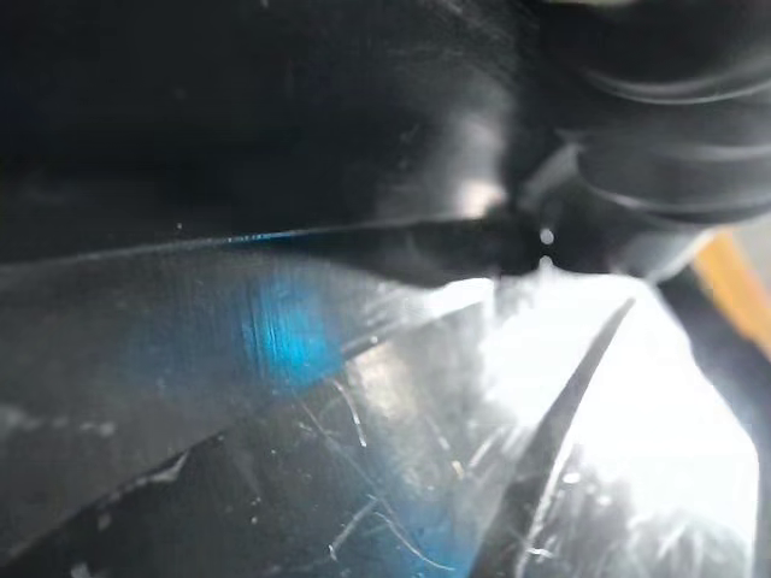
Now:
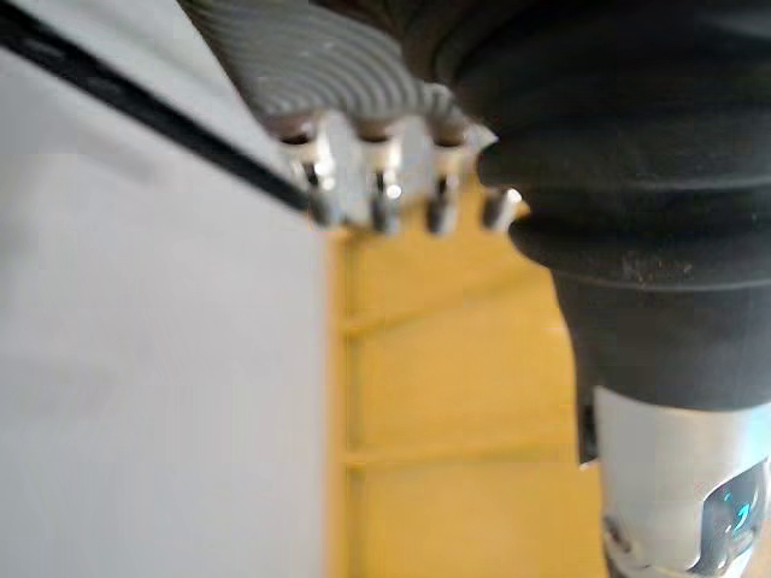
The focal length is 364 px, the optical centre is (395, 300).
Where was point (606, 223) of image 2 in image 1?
moved
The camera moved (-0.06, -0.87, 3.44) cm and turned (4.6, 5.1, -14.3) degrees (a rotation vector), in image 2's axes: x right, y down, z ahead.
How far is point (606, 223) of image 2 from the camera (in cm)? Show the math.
In image 1: it moved, so can't triangulate
Estimated depth ≈ 6.6 cm
